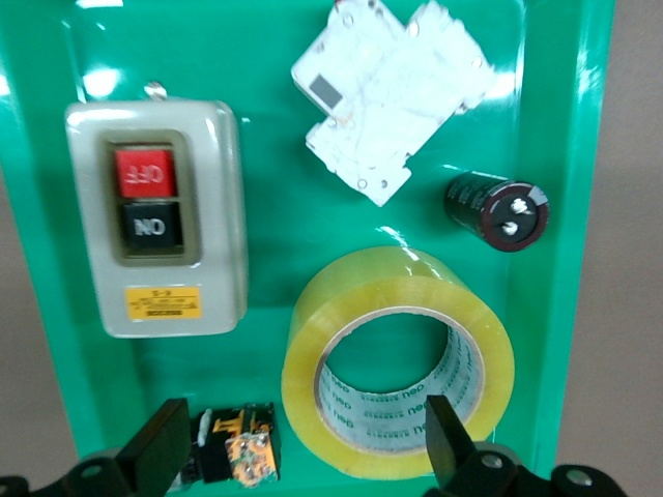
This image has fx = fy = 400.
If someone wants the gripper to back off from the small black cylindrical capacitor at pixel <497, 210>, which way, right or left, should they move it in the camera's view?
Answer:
left
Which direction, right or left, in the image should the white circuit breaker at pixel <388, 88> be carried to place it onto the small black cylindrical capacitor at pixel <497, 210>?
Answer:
right
